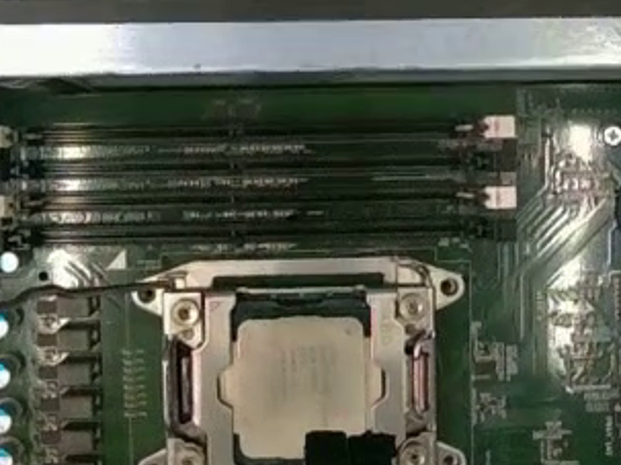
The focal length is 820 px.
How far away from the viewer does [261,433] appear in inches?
9.96

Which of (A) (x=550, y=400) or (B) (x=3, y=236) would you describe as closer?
(B) (x=3, y=236)

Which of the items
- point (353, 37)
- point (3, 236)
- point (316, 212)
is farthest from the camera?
point (316, 212)

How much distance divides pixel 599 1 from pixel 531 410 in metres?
0.186

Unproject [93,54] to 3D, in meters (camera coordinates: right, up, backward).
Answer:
(-0.028, 0.023, -0.101)

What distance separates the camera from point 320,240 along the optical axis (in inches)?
9.98

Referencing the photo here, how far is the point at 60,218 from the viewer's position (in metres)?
0.248

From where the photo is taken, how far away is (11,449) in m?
0.255

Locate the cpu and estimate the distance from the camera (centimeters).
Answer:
(294, 375), 25.1 centimeters

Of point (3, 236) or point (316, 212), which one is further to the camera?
point (316, 212)

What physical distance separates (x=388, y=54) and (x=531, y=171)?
0.164m

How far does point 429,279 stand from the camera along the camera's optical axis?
9.98 inches

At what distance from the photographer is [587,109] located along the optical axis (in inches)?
10.01

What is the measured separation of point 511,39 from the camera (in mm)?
103

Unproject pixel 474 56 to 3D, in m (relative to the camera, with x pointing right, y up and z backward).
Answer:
(0.021, 0.023, -0.103)

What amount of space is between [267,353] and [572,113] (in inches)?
4.74

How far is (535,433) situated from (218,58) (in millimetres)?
202

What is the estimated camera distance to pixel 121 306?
25.4cm
